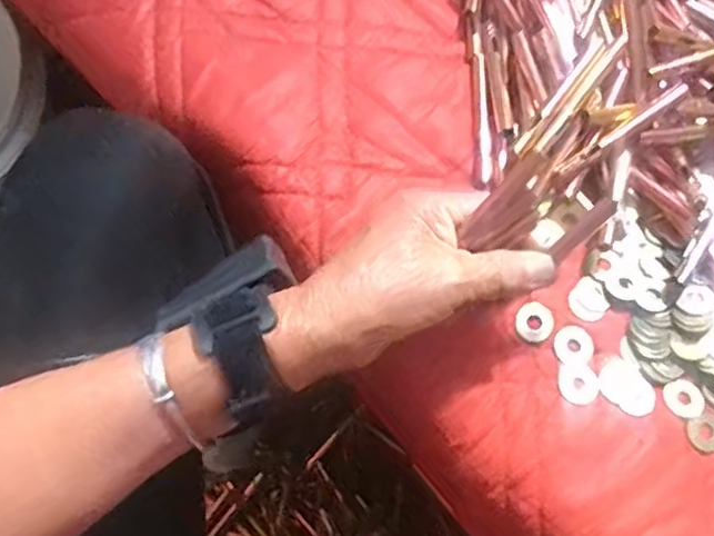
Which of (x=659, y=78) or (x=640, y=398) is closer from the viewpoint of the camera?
(x=640, y=398)

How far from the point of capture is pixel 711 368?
387mm

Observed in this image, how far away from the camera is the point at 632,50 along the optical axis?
0.422 meters

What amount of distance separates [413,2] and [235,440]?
49.7 centimetres

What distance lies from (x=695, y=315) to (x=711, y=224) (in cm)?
5.2

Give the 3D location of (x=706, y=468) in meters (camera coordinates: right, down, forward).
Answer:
(0.189, 0.108, 0.374)

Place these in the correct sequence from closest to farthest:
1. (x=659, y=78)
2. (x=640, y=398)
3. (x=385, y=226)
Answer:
(x=385, y=226)
(x=640, y=398)
(x=659, y=78)

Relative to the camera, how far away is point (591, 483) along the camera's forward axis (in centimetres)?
36.6

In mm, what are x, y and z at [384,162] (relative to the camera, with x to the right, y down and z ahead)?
(17, -64, 426)

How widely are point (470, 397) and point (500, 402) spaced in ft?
0.054

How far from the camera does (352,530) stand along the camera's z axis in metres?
0.659

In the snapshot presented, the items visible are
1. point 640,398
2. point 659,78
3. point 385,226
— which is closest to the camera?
point 385,226

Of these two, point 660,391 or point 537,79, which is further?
point 537,79

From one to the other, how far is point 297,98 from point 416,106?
7.5cm

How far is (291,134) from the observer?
0.424 meters

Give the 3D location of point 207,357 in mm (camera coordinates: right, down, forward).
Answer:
(-65, 39, 303)

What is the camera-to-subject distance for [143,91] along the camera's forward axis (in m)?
0.439

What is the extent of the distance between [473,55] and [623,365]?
0.215m

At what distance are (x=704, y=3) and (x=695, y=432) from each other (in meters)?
0.276

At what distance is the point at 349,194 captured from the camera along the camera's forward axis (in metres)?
0.417

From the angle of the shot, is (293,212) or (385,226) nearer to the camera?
(385,226)

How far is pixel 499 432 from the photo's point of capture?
0.380 meters

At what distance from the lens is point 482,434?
1.249 feet
